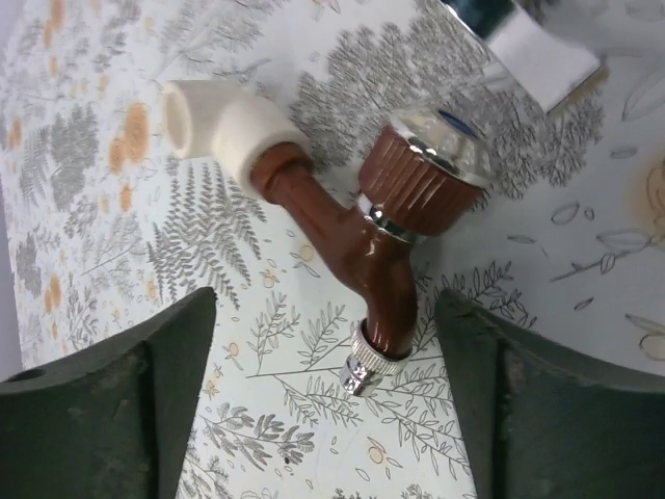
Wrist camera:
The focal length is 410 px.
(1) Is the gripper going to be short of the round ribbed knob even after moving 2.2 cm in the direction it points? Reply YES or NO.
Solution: NO
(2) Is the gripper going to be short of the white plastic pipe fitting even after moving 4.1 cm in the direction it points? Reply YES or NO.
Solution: YES
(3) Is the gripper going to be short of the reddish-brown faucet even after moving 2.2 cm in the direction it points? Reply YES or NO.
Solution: NO
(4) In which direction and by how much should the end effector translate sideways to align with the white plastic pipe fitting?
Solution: left: 4.6 cm
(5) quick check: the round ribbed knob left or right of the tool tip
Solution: right
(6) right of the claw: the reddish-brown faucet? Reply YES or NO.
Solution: YES
